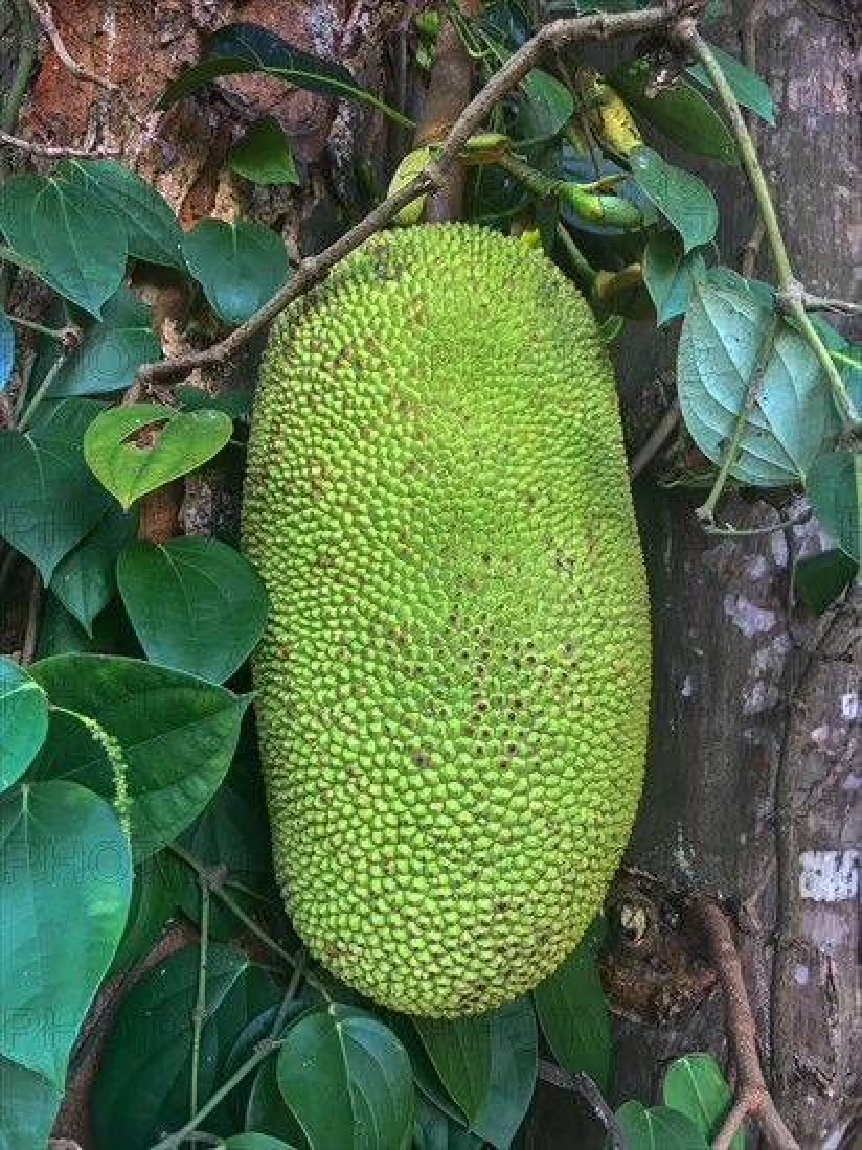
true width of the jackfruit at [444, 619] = 20 cm
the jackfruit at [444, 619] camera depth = 97 cm
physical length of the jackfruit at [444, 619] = 43 cm
